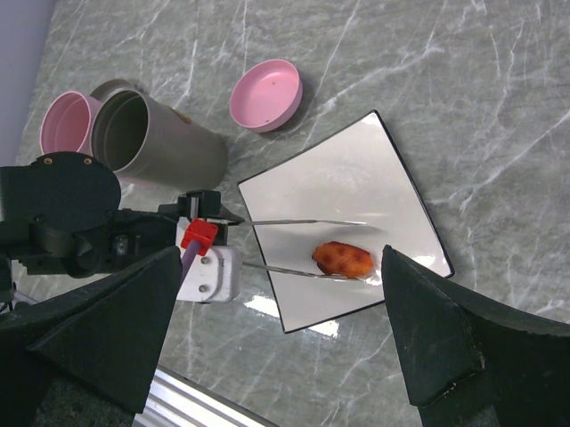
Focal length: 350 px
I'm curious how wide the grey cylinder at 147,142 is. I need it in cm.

9.8 centimetres.

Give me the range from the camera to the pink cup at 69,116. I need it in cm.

50.9 centimetres.

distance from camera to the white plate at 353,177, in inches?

17.2 inches.

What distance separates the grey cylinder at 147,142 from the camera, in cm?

40.2 centimetres.

